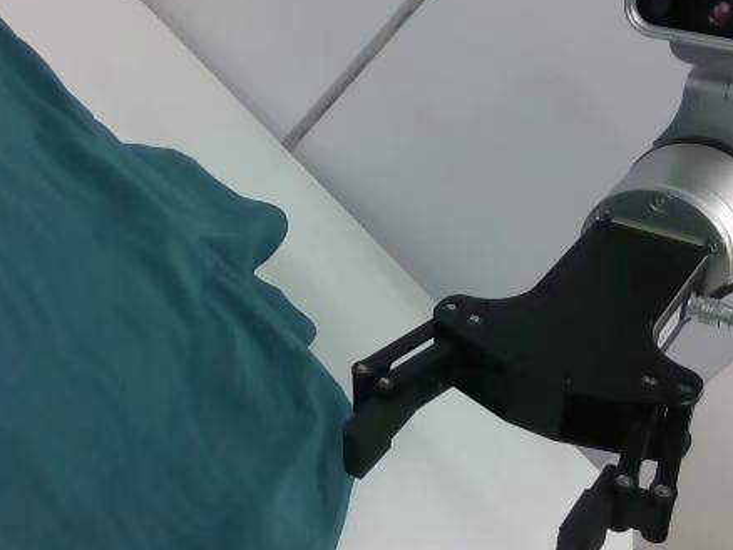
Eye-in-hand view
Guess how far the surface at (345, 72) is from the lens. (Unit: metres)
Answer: about 0.803 metres
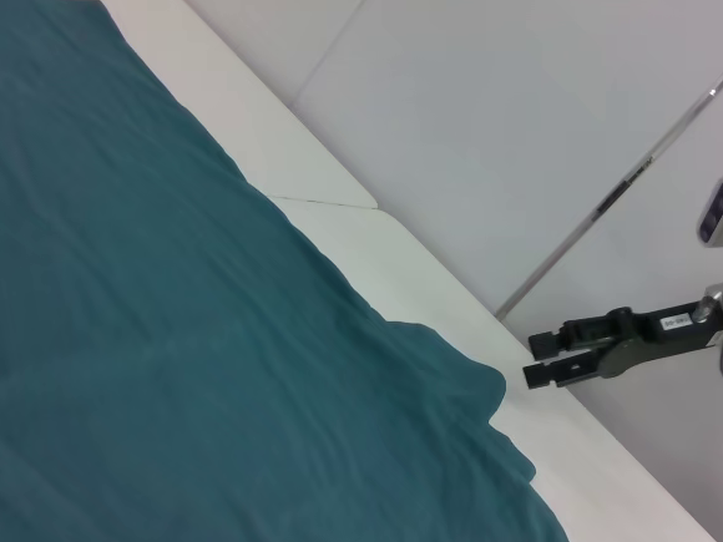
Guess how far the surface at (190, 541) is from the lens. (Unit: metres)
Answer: about 0.312 metres
